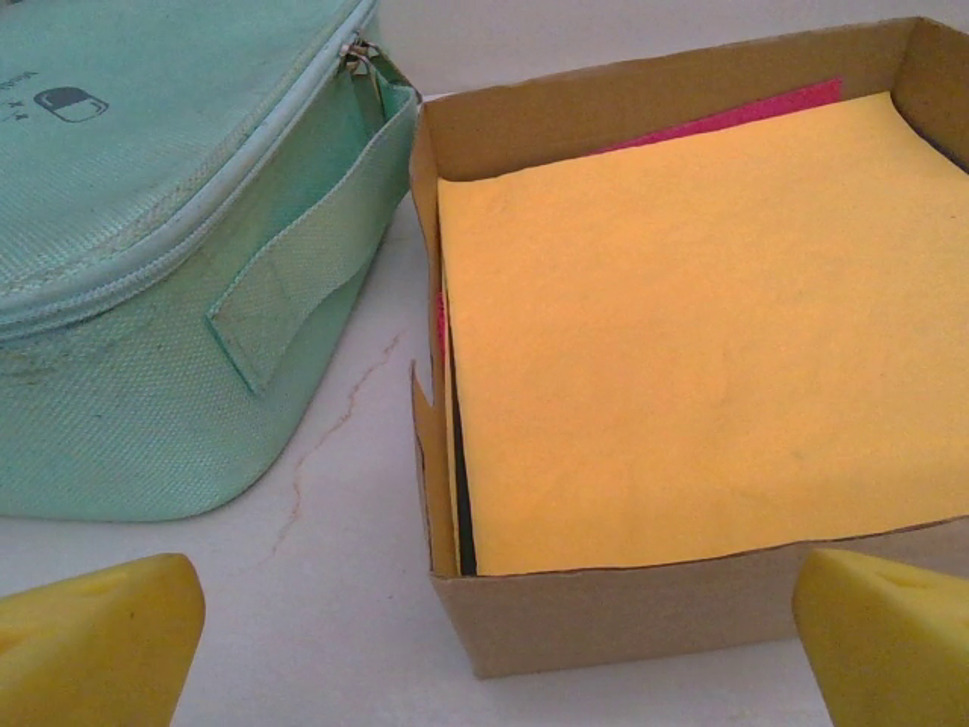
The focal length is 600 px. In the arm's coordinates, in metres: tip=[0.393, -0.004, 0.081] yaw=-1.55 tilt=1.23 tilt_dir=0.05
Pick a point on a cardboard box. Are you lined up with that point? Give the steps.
Cardboard box: at (539, 621)
Spot straight below the gripper: (526, 707)
Error right in the image ≈ 0.005 m
Error up in the image ≈ 0.006 m
Image right, in the arm's axes = (cos(yaw), sin(yaw)) = (cos(-1.55), sin(-1.55)) = (0.021, -1.000)
Image up, in the arm's axes = (-sin(yaw), cos(yaw)) = (1.000, 0.021)
Move = error right × image right + error up × image up = 0.005 × (0.021, -1.000) + 0.006 × (1.000, 0.021) = (0.006, -0.005) m
Goal = tip + move = (0.393, -0.004) + (0.006, -0.005) = (0.399, -0.009) m
Length of the move = √(0.006² + (-0.005)²) = 0.008 m
Lined up (within 0.02 m)? 0.008 < 0.02, so yes
